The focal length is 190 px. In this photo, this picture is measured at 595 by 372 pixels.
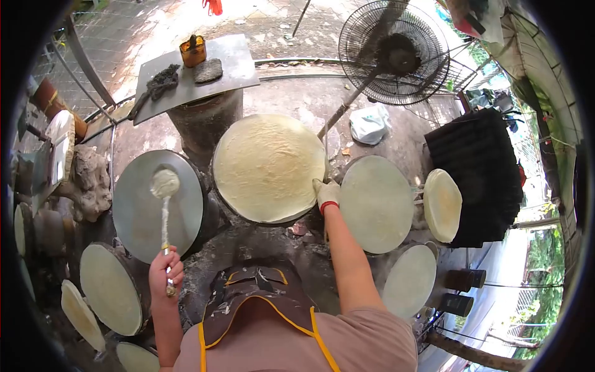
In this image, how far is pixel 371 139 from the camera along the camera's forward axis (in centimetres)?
167.7

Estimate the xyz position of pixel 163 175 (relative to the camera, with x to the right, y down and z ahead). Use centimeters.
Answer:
(-36.1, -3.7, 41.1)

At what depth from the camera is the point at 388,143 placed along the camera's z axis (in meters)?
1.84

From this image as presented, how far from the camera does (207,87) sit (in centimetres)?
51.9

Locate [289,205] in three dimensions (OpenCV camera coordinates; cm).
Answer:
(-3.1, 5.2, 60.3)

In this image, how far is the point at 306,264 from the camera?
56.31 inches

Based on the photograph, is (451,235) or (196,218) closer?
(196,218)

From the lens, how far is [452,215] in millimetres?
784

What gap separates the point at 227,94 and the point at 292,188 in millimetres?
402

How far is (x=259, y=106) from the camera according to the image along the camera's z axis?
5.040 ft

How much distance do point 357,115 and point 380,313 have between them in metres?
1.81

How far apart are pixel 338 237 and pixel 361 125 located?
4.882ft

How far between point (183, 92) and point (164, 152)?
0.706 ft

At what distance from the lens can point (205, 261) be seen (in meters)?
1.18

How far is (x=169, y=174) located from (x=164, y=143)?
1184 mm

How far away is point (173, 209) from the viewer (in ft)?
1.61

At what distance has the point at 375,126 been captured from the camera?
1.68m

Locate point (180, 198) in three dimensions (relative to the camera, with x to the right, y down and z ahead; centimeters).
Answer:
(-36.5, 3.1, 50.6)

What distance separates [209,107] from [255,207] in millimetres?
385
